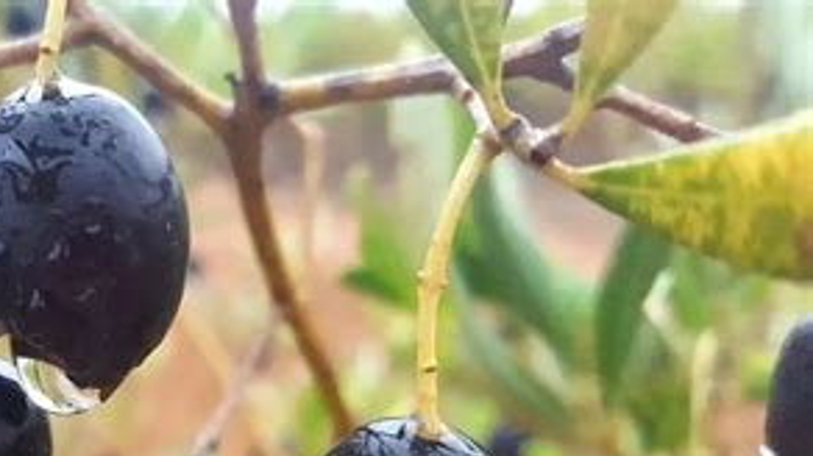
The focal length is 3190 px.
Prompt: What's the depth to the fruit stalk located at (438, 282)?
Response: about 6.9 inches

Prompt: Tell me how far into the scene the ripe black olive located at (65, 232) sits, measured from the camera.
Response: about 6.4 inches

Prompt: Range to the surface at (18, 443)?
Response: about 6.9 inches

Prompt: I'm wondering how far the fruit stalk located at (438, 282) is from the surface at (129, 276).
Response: about 0.8 inches

